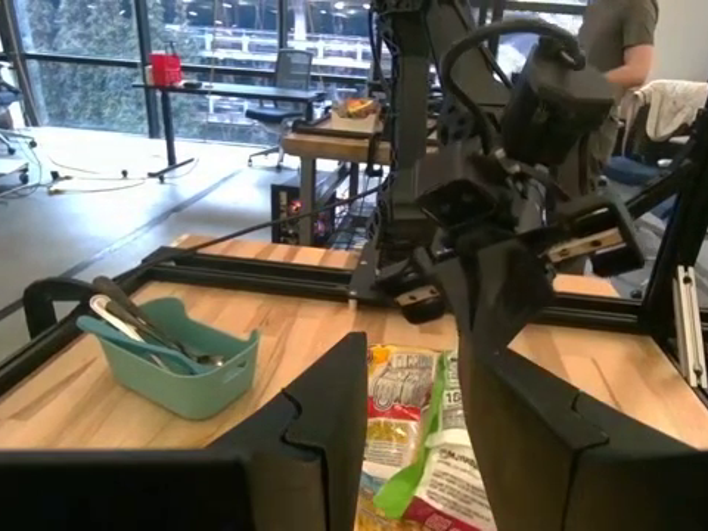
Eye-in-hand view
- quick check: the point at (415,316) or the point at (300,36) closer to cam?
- the point at (415,316)
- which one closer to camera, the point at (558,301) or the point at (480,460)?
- the point at (480,460)
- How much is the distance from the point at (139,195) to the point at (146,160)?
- about 0.91 m
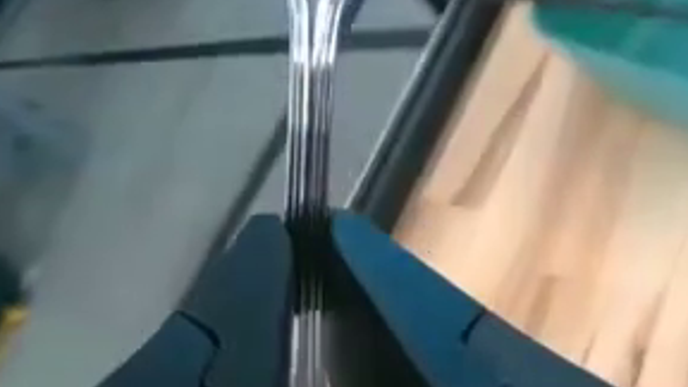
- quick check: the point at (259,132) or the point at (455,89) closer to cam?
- the point at (455,89)
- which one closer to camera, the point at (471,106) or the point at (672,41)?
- the point at (672,41)
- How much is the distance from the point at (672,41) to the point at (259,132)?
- about 1.97 m
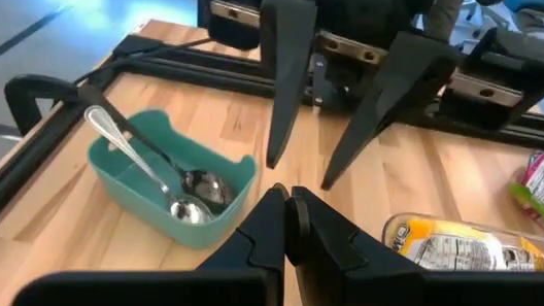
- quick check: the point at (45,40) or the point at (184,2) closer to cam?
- the point at (45,40)
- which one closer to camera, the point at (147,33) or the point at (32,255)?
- the point at (32,255)
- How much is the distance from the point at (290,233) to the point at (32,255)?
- about 0.31 m
